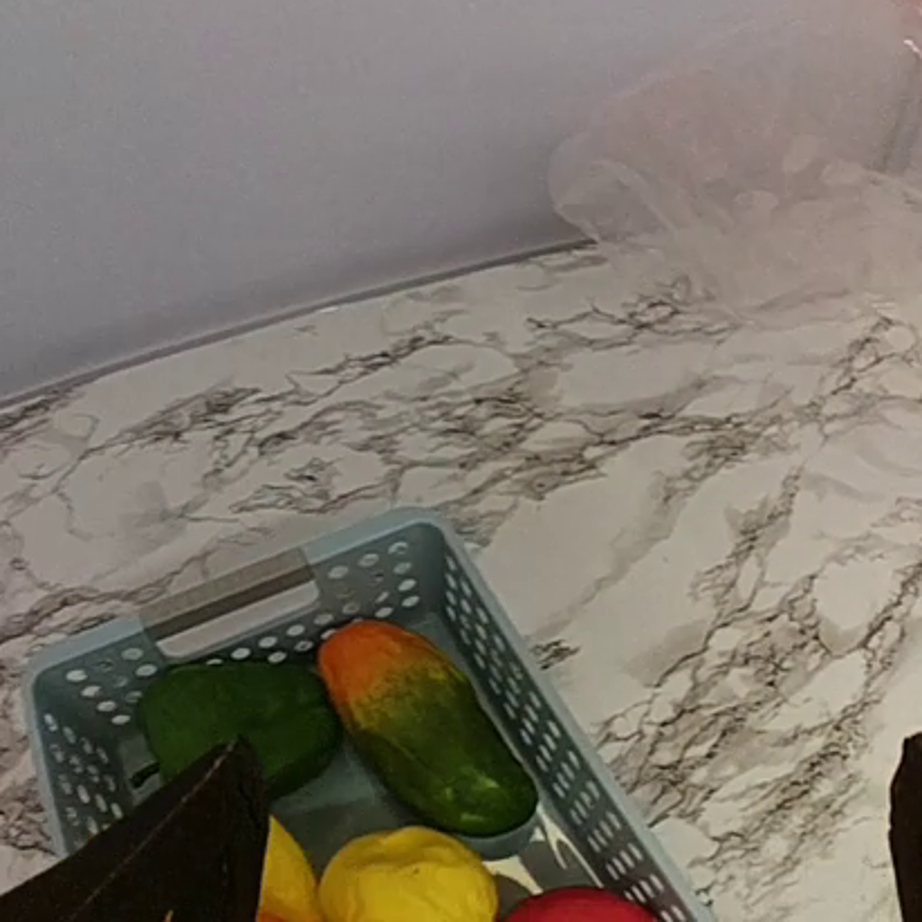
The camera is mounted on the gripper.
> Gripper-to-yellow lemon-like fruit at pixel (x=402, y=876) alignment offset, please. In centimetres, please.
6.2 cm left and 17.0 cm down
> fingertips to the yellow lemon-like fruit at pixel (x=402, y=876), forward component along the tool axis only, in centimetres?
roughly 7.9 cm
